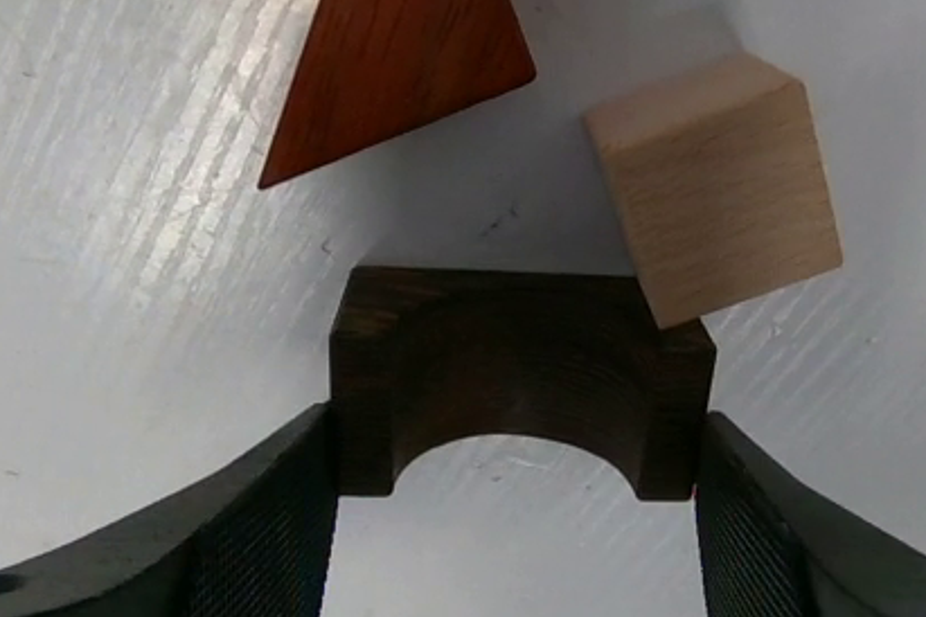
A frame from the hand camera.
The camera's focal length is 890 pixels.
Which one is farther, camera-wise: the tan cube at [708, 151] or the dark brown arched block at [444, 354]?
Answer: The dark brown arched block
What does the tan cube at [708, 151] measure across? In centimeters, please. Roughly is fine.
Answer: 3 centimeters
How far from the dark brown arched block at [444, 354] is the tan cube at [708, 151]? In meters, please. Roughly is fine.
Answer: 0.05 meters
